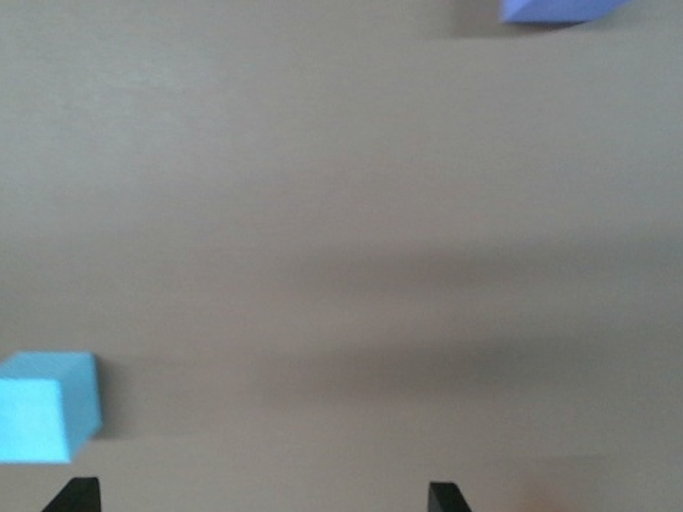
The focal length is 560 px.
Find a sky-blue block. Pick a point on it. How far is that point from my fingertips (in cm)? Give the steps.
Where the fingertips would meet: pixel (269, 492), depth ≈ 16.4 cm
Sky-blue block: pixel (38, 403), depth ≈ 38.1 cm
Forward = object depth − fingertip depth = 38.1 − 16.4 = 21.7 cm
Right of the fingertips ≈ -17.3 cm
Down from the fingertips ≈ 1.8 cm
Distance = √(forward² + right² + down²) = √(21.7² + (-17.3)² + 1.8²) = 27.8 cm
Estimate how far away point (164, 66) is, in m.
0.384
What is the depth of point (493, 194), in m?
0.398
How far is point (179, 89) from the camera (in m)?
0.388
